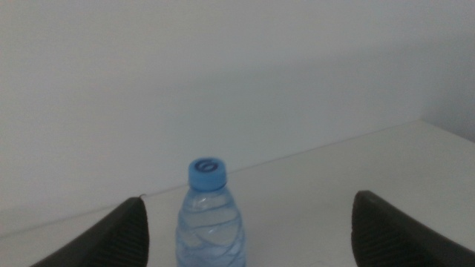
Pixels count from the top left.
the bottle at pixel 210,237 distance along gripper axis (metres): 0.130
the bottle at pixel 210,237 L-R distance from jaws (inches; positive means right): -1.1
